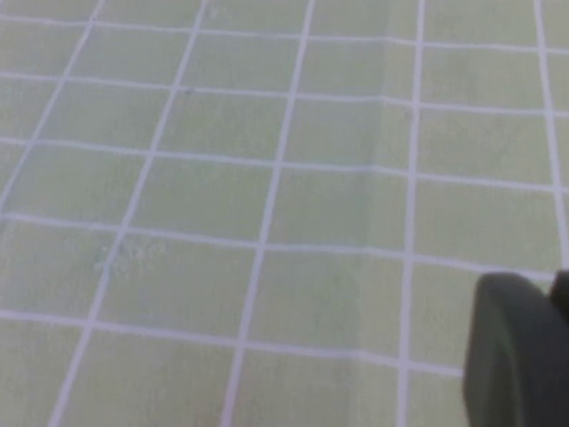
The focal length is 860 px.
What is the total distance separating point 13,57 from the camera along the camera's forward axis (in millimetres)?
358

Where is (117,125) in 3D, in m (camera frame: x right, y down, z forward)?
(-0.065, -0.034, 0.327)

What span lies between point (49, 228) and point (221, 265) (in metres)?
0.063

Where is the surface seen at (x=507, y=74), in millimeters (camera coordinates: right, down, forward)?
(87, -55, 347)

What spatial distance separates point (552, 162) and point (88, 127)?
0.170m

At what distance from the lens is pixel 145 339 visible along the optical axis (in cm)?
26.0

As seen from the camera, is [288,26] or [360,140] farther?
[288,26]

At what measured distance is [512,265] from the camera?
11.03 inches

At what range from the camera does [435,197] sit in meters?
0.301

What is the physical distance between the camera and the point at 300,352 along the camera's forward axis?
0.845ft

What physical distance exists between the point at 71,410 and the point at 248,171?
0.108 meters

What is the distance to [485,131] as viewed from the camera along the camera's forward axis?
32.4cm

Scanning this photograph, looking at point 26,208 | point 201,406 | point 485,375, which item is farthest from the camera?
point 26,208

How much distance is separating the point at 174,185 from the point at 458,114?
111 millimetres

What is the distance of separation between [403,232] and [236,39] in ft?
0.413

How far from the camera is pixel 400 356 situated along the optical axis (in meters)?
0.256

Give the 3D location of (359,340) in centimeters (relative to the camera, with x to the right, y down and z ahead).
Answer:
(2.2, 3.8, 26.0)

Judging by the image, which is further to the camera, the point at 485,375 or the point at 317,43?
the point at 317,43

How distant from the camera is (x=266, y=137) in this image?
12.68 inches

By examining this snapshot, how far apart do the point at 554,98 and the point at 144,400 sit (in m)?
0.194

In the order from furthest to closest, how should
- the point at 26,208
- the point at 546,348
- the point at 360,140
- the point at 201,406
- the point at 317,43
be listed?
the point at 317,43
the point at 360,140
the point at 26,208
the point at 201,406
the point at 546,348

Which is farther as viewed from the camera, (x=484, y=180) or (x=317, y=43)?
(x=317, y=43)

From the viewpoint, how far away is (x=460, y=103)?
13.19 inches
